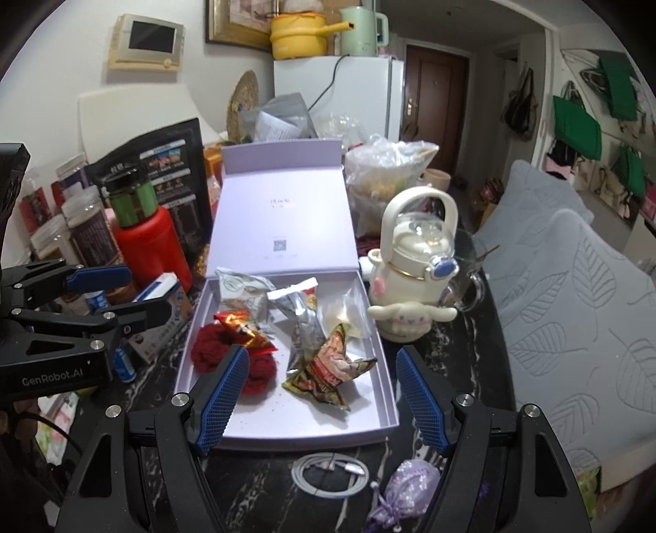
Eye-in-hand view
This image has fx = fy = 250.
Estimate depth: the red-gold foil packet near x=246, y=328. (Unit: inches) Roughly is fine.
10
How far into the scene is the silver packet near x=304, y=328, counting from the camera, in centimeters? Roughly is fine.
29
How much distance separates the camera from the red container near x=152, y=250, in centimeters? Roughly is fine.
31
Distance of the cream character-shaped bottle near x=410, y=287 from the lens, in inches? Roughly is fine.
10
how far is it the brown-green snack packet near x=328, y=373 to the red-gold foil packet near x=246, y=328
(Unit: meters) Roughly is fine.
0.10
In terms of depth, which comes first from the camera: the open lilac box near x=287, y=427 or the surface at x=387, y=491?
surface at x=387, y=491
